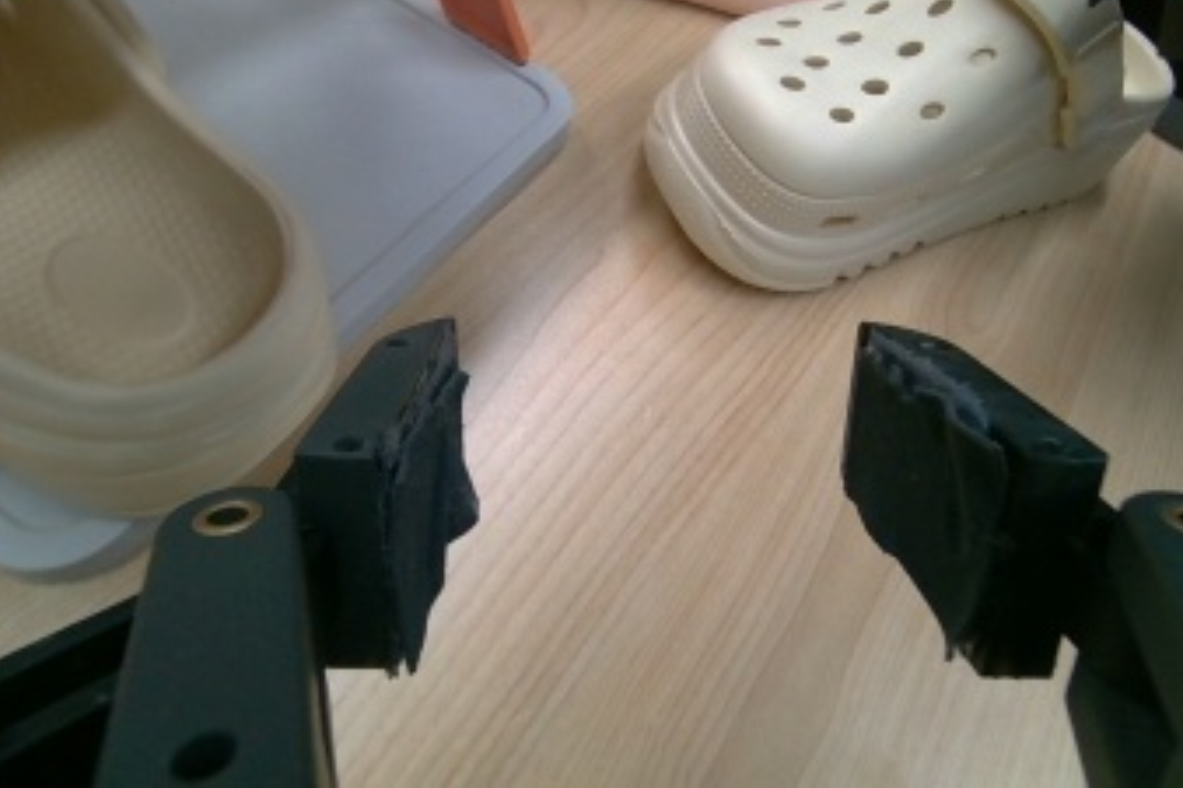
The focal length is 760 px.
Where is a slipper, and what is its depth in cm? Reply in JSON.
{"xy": [897, 113], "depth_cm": 25.0}
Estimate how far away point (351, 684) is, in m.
0.19
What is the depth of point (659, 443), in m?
0.24
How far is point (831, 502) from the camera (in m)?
0.24
